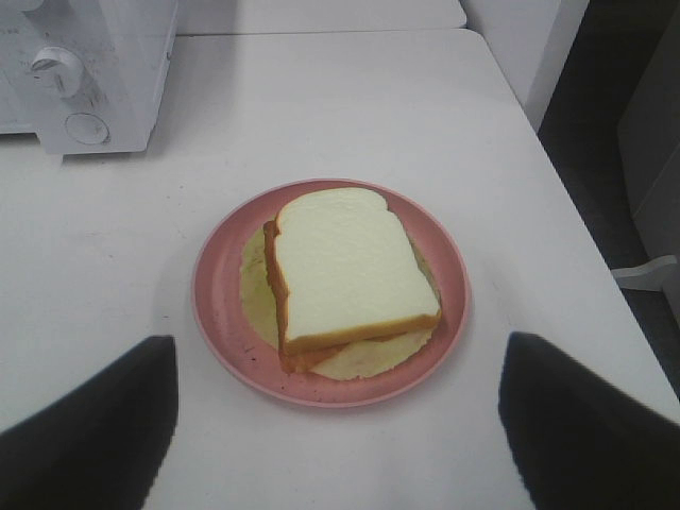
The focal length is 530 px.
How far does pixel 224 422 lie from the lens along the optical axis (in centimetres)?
35.5

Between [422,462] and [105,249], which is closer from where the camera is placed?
[422,462]

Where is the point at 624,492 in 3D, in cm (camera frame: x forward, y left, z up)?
(7.5, -4.0, -3.6)

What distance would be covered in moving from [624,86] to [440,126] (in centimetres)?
167.6

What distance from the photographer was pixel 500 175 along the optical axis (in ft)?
1.700

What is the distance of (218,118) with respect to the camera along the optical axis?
1.870 ft

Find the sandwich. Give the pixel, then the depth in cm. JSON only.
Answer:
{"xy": [346, 267], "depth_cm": 37.6}

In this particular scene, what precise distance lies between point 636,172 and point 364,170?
1.295 meters

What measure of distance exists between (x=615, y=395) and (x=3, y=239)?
495 millimetres

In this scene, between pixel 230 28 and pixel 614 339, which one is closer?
pixel 614 339

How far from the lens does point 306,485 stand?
0.329 metres

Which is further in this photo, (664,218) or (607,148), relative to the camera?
(607,148)

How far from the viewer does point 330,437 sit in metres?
0.348

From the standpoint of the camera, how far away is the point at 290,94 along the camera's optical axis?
23.66 inches

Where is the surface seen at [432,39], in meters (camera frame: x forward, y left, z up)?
(0.684, -0.119, 0.249)

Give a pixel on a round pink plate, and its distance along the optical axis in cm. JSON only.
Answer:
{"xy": [217, 309], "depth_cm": 39.7}

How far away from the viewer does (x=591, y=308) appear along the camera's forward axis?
419mm

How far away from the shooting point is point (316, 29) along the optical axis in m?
0.694

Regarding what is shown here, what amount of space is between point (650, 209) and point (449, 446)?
1.279 metres
